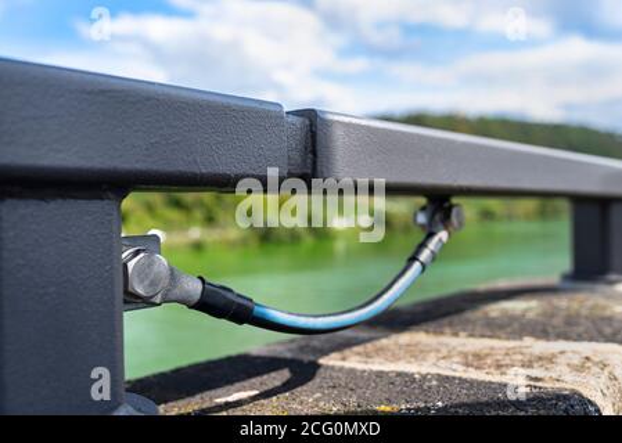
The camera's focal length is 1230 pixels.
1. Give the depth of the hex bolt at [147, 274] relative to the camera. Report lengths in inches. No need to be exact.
21 in
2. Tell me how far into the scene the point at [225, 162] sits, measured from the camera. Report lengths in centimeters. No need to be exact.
54 cm
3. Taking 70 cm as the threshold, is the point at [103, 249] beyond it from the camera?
no
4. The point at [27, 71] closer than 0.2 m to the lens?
no
